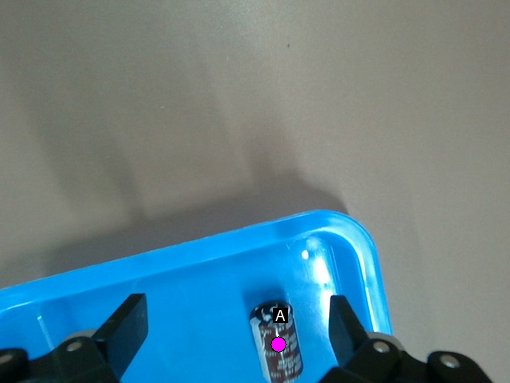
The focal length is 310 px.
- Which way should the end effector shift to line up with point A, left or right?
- Right.
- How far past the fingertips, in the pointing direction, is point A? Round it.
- 0.03 m.
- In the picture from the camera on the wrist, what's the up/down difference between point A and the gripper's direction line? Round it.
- 0.04 m down.
